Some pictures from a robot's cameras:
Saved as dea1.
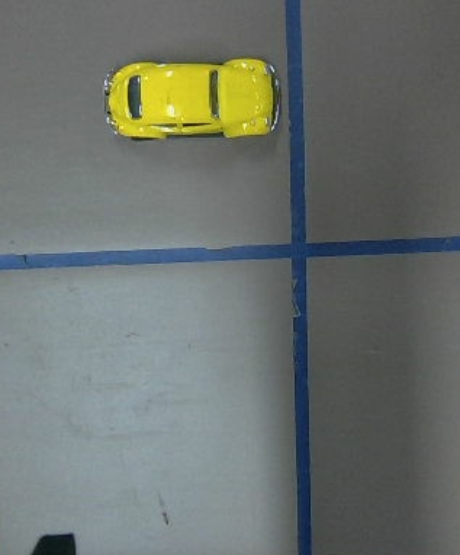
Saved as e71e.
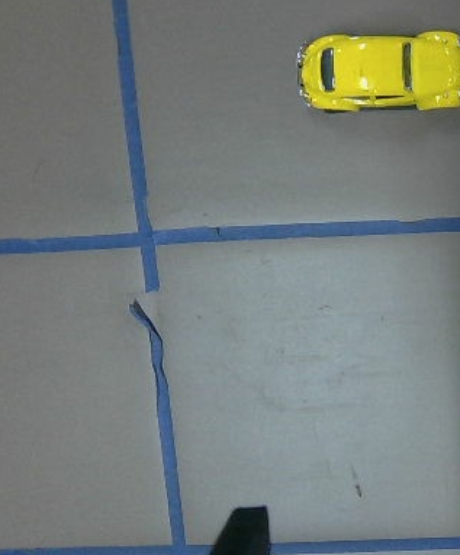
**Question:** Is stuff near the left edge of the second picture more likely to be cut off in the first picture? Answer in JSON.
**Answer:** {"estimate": "yes"}

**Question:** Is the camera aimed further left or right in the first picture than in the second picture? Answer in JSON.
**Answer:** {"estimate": "right"}

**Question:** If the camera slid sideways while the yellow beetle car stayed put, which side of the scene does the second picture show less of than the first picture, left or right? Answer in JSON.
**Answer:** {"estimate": "right"}

